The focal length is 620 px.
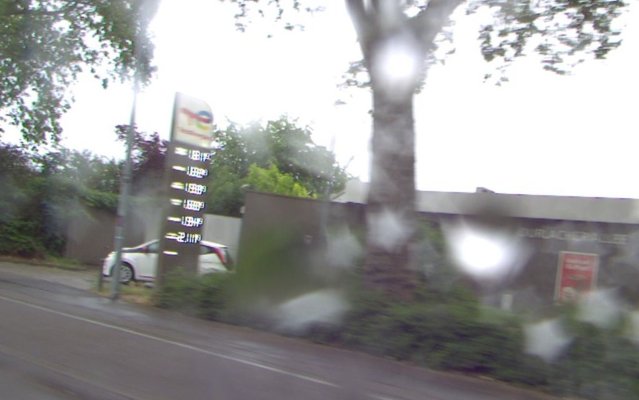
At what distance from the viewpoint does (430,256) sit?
1279 centimetres

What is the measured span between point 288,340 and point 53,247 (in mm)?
15227

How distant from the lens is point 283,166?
140 ft

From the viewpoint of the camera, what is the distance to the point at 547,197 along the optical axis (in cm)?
2066

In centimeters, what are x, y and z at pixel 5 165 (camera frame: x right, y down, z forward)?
(-977, -93, 2109)

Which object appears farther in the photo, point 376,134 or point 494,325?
point 376,134

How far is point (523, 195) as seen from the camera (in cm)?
2122

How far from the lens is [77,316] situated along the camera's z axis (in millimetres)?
10283

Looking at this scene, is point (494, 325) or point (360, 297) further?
point (360, 297)

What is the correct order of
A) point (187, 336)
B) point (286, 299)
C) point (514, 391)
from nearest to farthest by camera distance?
point (514, 391)
point (187, 336)
point (286, 299)

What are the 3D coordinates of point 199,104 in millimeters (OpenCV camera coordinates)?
(-2534, -1952, 14124)

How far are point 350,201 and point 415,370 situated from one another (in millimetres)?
15525

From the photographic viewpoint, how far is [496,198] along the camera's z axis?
21880 millimetres

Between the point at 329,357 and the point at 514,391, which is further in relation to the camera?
the point at 329,357

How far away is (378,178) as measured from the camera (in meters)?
10.6

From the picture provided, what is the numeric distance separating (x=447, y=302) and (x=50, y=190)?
51.0 feet

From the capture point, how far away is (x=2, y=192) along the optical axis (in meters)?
21.2

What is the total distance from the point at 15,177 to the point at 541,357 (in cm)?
2000

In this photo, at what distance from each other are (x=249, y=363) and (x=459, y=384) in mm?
2672

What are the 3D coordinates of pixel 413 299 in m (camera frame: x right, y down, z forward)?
(1.60, 1.62, 10.26)

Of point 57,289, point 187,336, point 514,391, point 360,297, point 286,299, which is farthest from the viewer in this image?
point 57,289

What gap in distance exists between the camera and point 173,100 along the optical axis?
13.8m

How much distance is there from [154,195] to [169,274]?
52.2 ft
